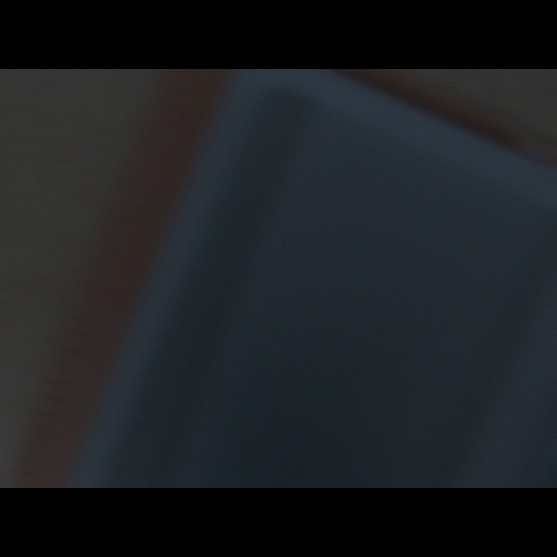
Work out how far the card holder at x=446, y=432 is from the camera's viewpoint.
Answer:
approx. 5.2 in
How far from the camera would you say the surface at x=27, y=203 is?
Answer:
approx. 5.4 in
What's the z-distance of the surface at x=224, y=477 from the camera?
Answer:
approx. 5.3 in
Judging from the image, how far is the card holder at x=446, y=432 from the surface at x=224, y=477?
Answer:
approx. 1.6 in
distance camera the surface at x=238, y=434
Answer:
approx. 5.3 in
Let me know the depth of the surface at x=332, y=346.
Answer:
approx. 5.2 in
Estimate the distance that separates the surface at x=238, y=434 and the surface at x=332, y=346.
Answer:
approx. 0.9 in
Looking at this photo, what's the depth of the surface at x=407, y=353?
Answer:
approx. 5.2 in
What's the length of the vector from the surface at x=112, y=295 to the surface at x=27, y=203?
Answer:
approx. 0.9 in
